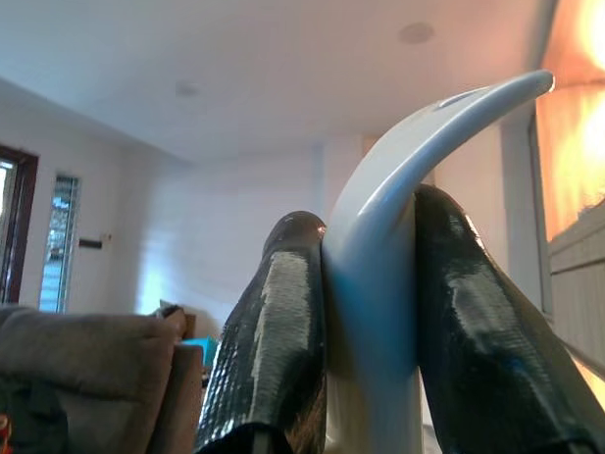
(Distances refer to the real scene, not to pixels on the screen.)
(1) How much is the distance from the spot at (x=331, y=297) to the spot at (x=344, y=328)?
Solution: 7 mm
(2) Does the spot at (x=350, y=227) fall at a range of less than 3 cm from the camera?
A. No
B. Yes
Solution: A
